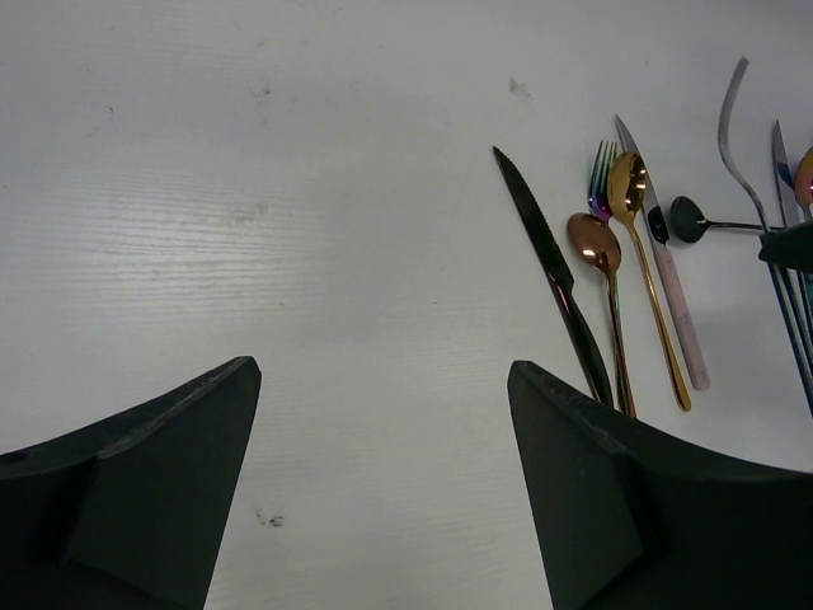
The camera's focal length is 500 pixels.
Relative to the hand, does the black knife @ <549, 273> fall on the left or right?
Right.

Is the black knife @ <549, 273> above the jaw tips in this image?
Yes.

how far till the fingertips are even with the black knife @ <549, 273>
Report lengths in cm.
Approx. 17.4 centimetres.

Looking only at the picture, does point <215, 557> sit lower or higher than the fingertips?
Lower.

